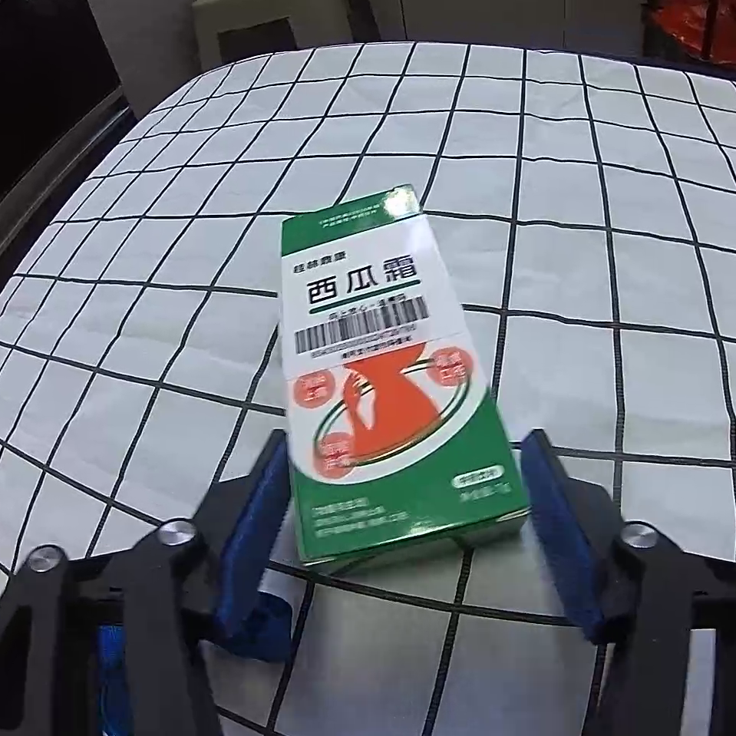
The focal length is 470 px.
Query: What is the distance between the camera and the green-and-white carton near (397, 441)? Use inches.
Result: 4.1 inches
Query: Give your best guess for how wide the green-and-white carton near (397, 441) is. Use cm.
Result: 4.9 centimeters
